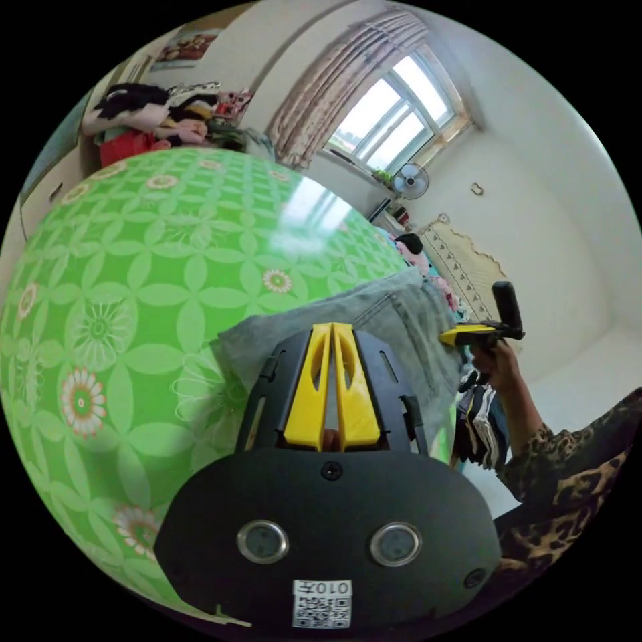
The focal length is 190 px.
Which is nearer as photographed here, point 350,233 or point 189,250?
point 189,250

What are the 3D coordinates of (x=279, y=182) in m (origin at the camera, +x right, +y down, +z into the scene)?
(-0.130, -0.435, 0.462)

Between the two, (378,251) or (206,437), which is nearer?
(206,437)

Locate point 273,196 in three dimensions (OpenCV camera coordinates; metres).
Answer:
(-0.123, -0.326, 0.397)

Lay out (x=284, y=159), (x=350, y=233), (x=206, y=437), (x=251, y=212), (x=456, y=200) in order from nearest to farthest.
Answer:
(x=206, y=437), (x=251, y=212), (x=350, y=233), (x=284, y=159), (x=456, y=200)

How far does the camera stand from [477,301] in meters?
2.141

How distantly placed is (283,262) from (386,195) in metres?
2.919

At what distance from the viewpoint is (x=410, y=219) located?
8.480ft

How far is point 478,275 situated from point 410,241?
1256 millimetres

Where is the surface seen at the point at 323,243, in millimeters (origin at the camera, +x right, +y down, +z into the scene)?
(1, -188, 398)

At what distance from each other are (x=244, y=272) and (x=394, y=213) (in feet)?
11.071

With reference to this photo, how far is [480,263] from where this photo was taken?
198.5 centimetres

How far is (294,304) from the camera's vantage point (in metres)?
0.265

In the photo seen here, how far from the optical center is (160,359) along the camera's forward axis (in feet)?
0.456

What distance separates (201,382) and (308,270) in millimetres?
242

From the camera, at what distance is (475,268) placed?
2051mm

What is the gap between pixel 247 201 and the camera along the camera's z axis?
331 millimetres

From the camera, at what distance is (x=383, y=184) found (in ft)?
7.120

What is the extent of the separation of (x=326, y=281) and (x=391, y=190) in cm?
288.5

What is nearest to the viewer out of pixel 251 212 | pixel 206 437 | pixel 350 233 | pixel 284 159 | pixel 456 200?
pixel 206 437

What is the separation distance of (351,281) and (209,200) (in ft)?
1.080

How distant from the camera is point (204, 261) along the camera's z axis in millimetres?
214
